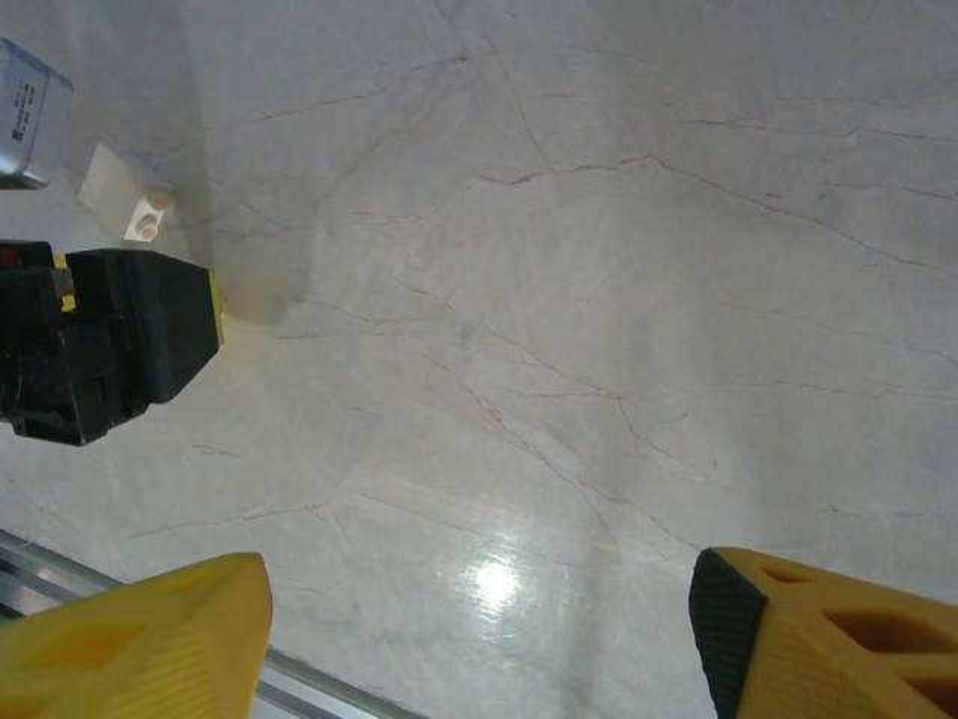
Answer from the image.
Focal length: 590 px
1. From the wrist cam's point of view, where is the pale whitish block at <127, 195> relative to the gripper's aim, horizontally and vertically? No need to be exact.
Left: 7 inches; up: 1 inch.
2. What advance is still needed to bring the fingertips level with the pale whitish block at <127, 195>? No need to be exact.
9 inches.
